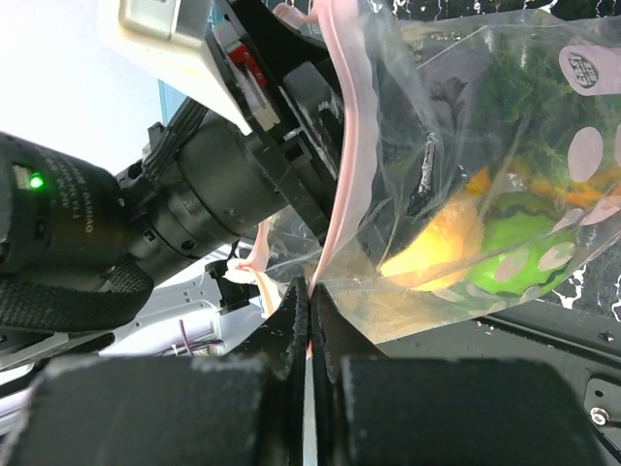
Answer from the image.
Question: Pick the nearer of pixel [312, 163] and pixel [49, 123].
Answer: pixel [312, 163]

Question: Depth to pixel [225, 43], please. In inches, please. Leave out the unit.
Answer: 5.8

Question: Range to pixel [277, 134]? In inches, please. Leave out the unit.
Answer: 5.8

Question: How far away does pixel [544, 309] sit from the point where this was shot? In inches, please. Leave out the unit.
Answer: 14.5

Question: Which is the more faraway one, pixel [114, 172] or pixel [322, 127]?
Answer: pixel [114, 172]

